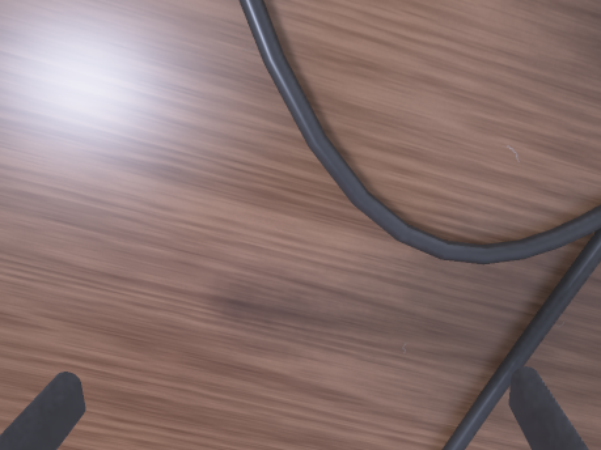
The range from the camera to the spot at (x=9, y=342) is 16.0 centimeters.
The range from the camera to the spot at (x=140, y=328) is 15.7 centimeters.
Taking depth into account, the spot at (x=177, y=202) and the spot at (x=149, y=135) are 2.0 centimeters apart.
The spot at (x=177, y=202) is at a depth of 14.2 centimeters.
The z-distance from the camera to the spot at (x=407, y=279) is 14.7 centimeters.
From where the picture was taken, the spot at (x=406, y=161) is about 13.6 centimeters away.
